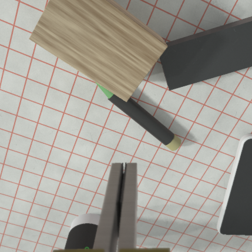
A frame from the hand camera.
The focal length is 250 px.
Determine whether the block at (97, 36) is positioned to the right of the gripper in the frame. True or false?
False
What depth does the camera see the block at (97, 36) at?
17.2 cm
